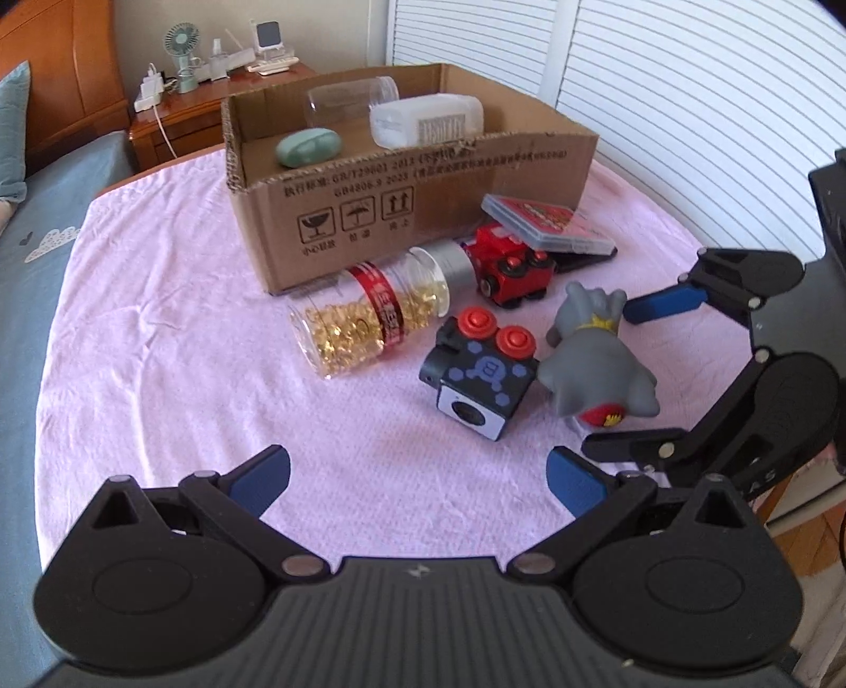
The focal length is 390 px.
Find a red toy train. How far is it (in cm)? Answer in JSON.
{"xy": [512, 273], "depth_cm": 21.3}
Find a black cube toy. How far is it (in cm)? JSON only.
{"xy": [480, 366], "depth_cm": 17.4}
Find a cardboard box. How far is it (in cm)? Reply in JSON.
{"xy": [306, 223], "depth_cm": 19.8}
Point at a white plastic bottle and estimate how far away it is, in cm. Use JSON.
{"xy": [436, 118], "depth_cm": 28.6}
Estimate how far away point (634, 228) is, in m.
0.304
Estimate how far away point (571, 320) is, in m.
0.187
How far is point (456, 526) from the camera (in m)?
0.158
